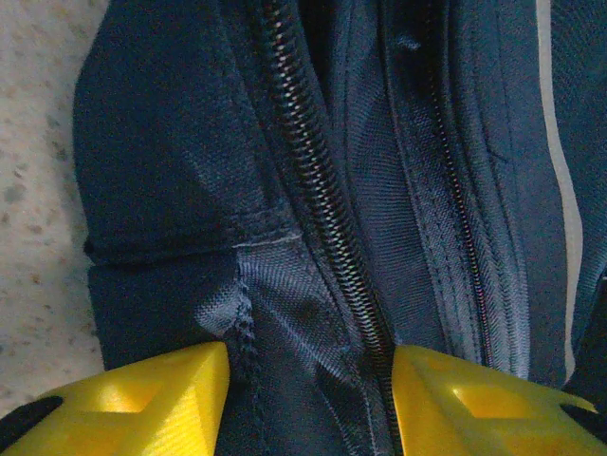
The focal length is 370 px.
> Find out if the spot at pixel (x=210, y=357) is farther than 10 centimetres from the camera
no
> Distance of the zipper at (x=315, y=218) from camera < 5 centimetres?
no
> Would you say the spot at pixel (x=306, y=118) lies more than 10 centimetres from where the camera is?
no
> What distance separates the zipper at (x=315, y=218) from the spot at pixel (x=131, y=251)?
4.6 centimetres
> How far away does the spot at pixel (x=163, y=310) sit from the point where this was shot?
8.6 centimetres
> So how far away from us is the spot at pixel (x=131, y=251) in this picture?
8.9 centimetres
> the depth at the spot at pixel (x=320, y=57)?
9.3 centimetres
